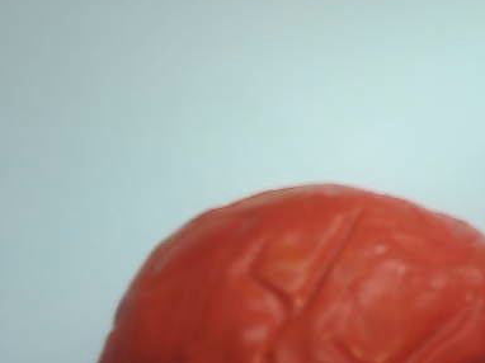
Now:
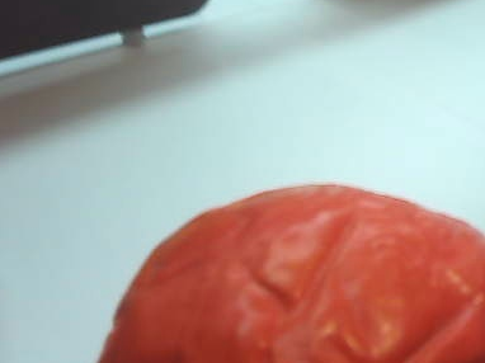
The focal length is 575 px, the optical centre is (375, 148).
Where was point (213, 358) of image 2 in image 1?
on the gripper
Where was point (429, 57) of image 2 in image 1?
out of view
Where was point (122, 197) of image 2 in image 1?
out of view
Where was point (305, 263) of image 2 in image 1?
moved
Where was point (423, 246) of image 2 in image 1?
moved
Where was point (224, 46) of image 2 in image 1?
out of view
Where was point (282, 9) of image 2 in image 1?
out of view
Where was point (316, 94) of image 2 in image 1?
out of view
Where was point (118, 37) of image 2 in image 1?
out of view
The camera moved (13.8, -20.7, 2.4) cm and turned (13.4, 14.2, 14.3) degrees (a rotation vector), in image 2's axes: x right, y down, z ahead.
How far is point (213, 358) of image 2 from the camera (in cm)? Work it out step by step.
In image 1: it moves with the camera, so can't triangulate
Depth: about 7.0 cm
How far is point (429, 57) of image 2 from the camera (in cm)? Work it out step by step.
In image 1: out of view, so can't triangulate
Depth: about 76.2 cm
